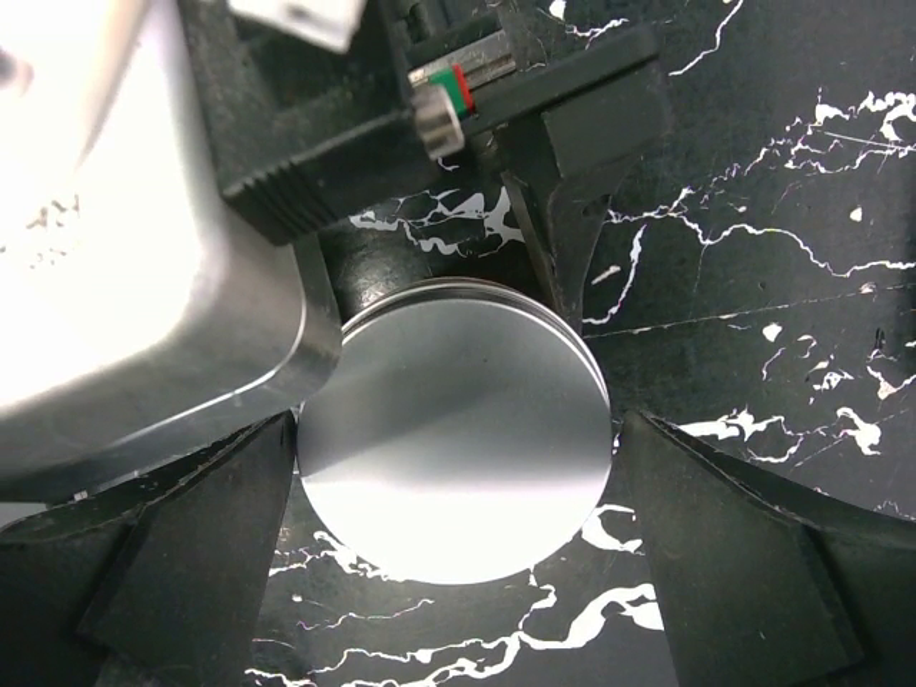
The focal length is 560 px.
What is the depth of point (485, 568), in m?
0.15
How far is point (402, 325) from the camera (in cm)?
13.7
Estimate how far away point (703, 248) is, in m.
0.20
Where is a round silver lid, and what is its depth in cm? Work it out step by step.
Position in the image: (455, 432)
Opposite edges: (387, 573), (531, 301)
Apparent span = sqrt((531 - 387)^2 + (573 - 301)^2) = 308 px
True span ≈ 8.4 cm
Distance = focal length * true span / apparent span = 560 * 8.4 / 308 = 15.3 cm
